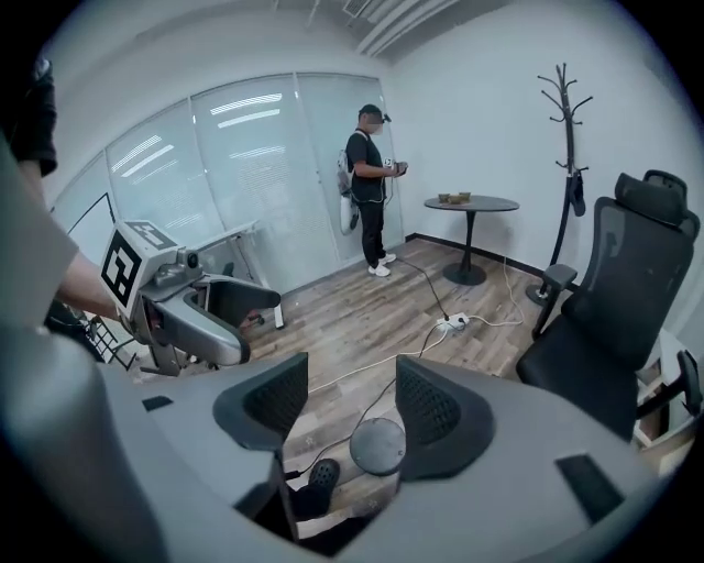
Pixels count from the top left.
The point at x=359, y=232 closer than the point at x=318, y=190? No
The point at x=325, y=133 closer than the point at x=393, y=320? No
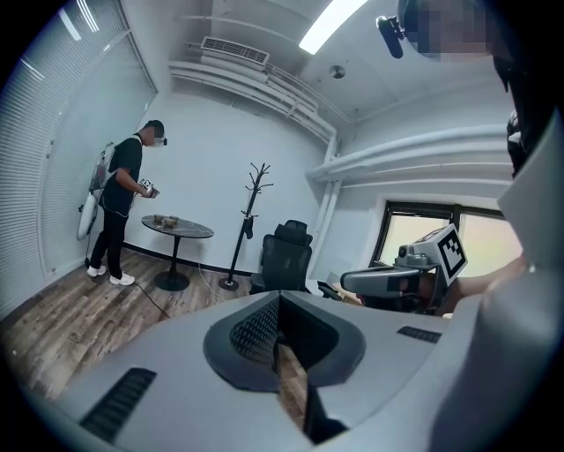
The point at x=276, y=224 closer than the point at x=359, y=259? No
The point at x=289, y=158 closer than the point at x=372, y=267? No
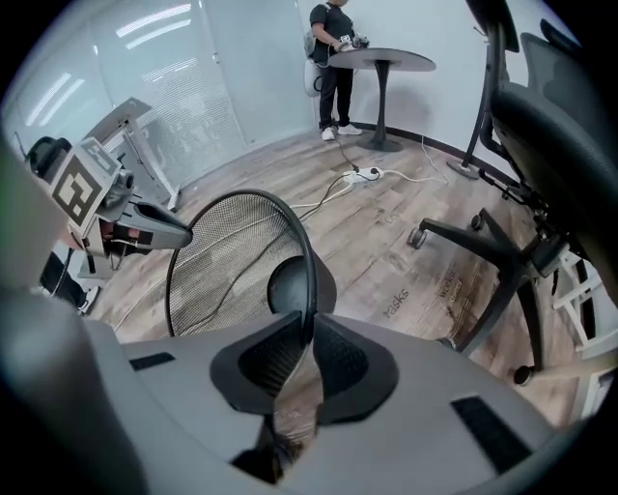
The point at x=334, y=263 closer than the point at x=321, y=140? Yes
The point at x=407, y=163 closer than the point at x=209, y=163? Yes
